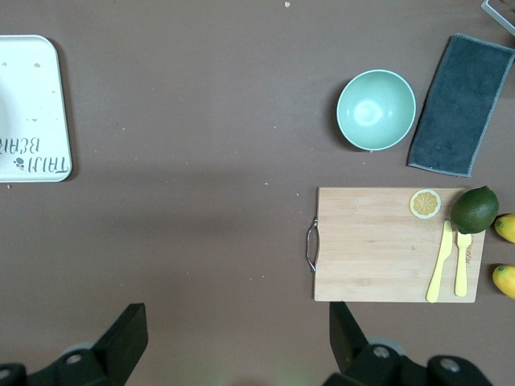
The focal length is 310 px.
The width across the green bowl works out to 13 cm.
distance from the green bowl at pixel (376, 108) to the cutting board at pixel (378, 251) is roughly 27 cm
